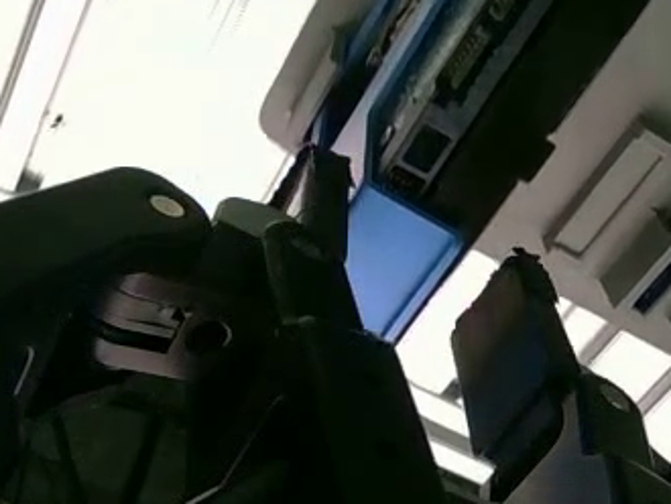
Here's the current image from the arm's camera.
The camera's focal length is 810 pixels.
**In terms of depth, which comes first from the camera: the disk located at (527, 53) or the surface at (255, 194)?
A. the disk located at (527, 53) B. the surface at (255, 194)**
A. the disk located at (527, 53)

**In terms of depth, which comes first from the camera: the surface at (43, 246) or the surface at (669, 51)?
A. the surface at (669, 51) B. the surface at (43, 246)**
B. the surface at (43, 246)

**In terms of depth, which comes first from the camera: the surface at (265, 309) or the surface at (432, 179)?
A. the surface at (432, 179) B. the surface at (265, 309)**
B. the surface at (265, 309)

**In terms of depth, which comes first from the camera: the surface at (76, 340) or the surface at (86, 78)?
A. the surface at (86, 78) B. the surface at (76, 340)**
B. the surface at (76, 340)

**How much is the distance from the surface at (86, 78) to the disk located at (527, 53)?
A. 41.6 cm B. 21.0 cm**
B. 21.0 cm

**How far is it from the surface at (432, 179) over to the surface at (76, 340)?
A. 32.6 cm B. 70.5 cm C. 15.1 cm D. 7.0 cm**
D. 7.0 cm

